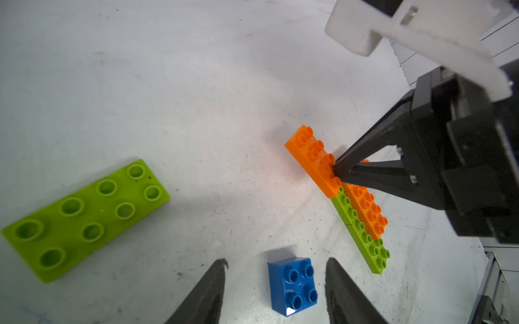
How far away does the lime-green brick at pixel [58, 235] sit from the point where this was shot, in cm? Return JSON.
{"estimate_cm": 9.0}
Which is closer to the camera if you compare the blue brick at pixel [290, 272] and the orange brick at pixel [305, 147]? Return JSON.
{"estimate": "blue brick"}
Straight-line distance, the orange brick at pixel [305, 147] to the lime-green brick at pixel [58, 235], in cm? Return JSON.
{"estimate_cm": 16.5}
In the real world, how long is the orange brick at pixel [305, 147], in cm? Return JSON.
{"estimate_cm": 6.0}
